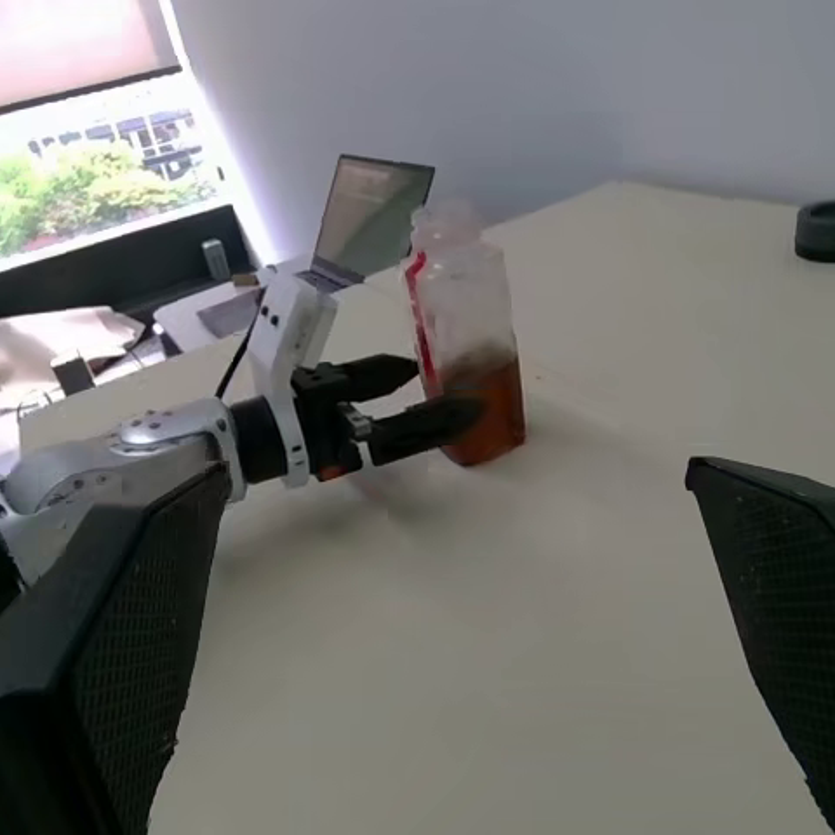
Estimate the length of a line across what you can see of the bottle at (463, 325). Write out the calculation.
Real size ~ 15.6 cm
Edge pixels: (444, 205), (485, 460)
Apparent size = sqrt((485 - 444)**2 + (460 - 205)**2) = 258 px
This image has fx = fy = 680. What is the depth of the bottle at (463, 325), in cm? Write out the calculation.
Distance from the camera = focal length * real size / apparent size = 680 * 15.6 / 258 = 41.1 cm
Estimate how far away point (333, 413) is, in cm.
39.5
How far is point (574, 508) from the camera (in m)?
0.38
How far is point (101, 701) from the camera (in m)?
0.06
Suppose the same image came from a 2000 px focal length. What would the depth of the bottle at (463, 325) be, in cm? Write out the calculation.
Distance from the camera = focal length * real size / apparent size = 2000 * 15.6 / 258 = 120.9 cm
